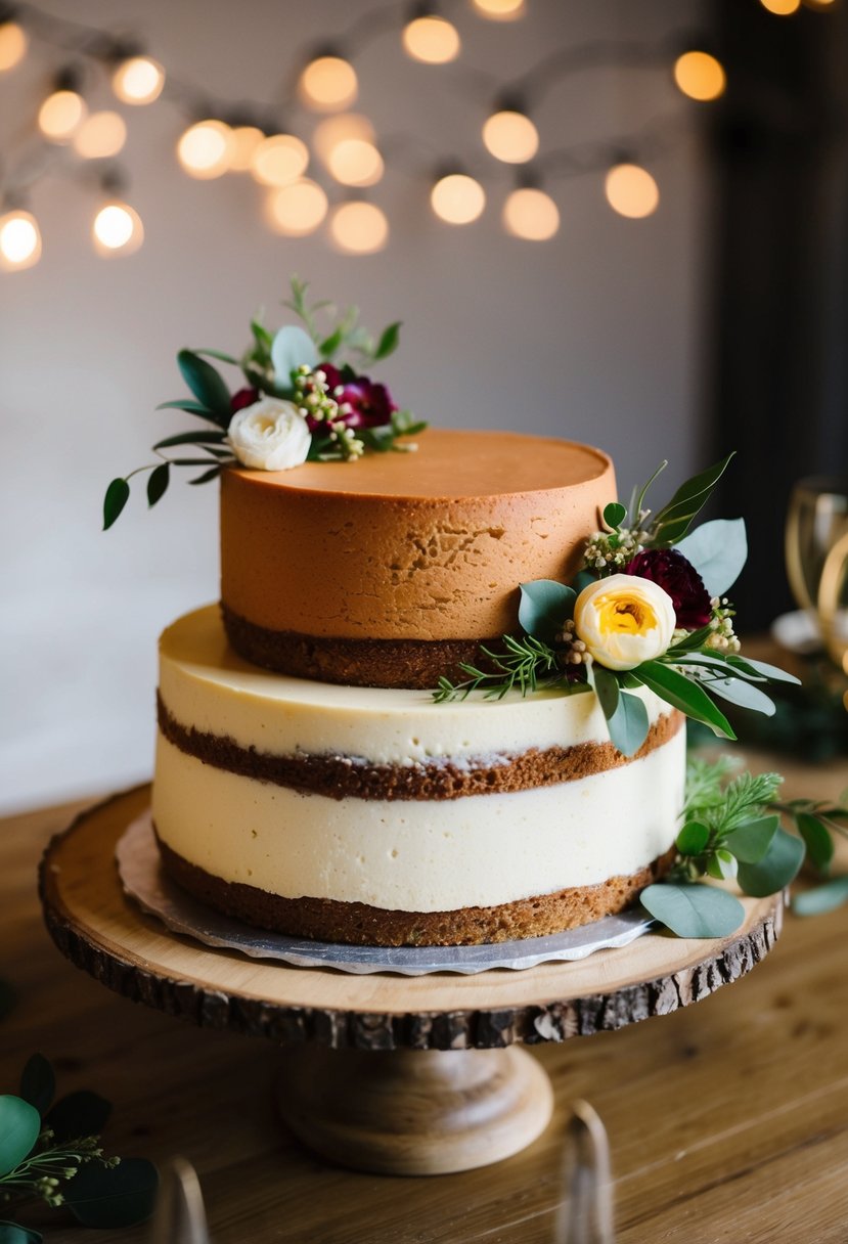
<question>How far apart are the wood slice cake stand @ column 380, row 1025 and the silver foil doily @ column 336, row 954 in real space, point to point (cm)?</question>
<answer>Approximately 5.3 cm.</answer>
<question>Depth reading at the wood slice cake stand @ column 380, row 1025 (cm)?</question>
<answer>Approximately 70.4 cm.</answer>
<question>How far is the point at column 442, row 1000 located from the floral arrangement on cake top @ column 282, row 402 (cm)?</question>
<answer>Approximately 25.5 cm.</answer>
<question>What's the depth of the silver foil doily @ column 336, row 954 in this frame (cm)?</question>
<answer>Approximately 75.0 cm.</answer>
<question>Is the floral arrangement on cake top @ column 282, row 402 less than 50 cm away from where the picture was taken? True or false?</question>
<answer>False.</answer>
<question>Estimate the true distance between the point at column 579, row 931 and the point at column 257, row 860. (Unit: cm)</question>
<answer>Approximately 12.8 cm.</answer>
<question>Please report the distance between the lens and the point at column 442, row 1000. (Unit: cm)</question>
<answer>Approximately 71.8 cm.</answer>
